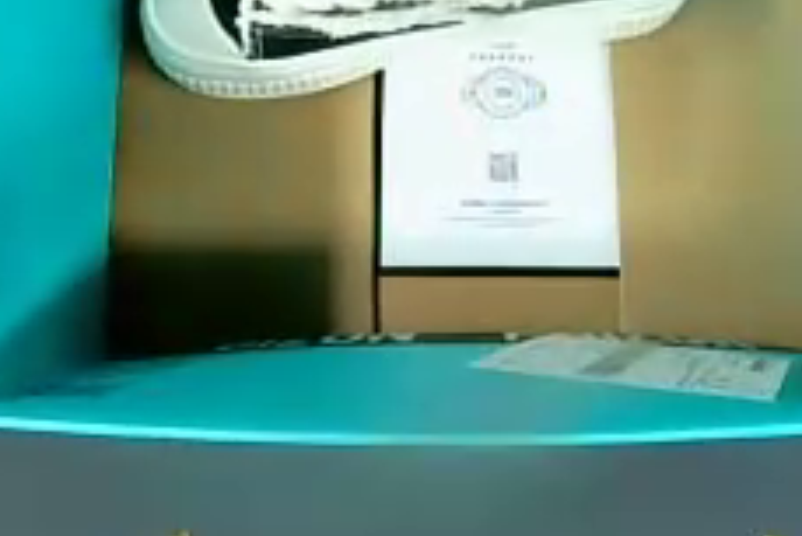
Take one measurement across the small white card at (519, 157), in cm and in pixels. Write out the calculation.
True span: about 11.2 cm
Edges: (383, 157), (614, 157)
Span in the image = 614 - 383 = 231 px
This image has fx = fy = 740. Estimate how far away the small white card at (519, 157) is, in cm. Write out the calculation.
Distance = focal length * true span / span in the image = 740 * 11.2 / 231 = 35.9 cm
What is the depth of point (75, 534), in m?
0.348
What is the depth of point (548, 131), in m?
0.351
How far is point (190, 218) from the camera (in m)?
0.345
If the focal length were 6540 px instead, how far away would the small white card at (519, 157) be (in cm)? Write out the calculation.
Distance = focal length * true span / span in the image = 6540 * 11.2 / 231 = 317.1 cm
